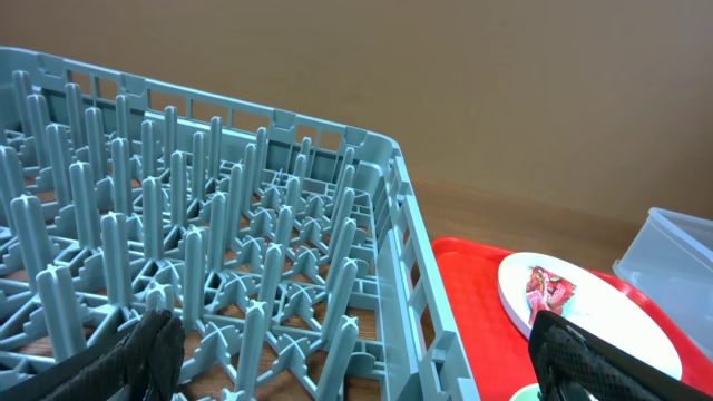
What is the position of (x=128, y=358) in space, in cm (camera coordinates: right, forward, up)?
(-4.7, 7.4, -3.2)

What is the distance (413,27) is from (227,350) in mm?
486

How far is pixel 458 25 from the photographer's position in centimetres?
52.8

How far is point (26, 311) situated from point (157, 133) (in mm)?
264

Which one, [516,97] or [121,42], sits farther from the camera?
[516,97]

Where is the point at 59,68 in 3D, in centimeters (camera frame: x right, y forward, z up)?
(-36.2, 43.4, 16.2)

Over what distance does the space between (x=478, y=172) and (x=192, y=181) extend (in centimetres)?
47.7

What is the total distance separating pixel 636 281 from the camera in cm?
49.8

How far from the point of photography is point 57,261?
27.8cm

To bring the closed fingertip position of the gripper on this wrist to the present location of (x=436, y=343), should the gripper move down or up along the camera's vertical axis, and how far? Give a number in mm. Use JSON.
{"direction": "down", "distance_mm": 50}

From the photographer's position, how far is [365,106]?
22.94 inches

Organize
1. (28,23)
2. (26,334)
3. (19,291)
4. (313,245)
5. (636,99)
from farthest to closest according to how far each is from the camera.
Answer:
(636,99) → (28,23) → (313,245) → (19,291) → (26,334)

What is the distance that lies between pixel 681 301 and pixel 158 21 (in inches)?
30.49

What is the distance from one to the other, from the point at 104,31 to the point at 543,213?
0.761 m

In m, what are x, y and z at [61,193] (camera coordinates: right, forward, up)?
(-0.272, 0.329, 0.008)

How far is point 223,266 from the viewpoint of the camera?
317mm

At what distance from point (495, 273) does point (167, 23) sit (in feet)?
1.835

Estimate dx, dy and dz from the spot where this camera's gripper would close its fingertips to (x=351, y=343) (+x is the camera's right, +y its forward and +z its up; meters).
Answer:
(-0.002, 0.109, -0.047)

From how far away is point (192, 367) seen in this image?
240 millimetres

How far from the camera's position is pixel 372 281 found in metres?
0.358

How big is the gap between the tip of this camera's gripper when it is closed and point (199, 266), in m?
0.182

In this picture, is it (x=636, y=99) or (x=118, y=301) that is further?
(x=636, y=99)

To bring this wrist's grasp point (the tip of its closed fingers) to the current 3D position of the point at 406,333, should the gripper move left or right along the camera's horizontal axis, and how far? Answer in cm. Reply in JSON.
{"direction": "right", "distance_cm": 3.6}

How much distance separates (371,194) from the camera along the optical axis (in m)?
0.500

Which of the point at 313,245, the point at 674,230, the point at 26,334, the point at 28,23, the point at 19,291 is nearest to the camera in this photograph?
the point at 26,334

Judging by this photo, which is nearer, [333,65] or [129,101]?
[129,101]

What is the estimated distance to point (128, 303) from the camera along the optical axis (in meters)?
0.261
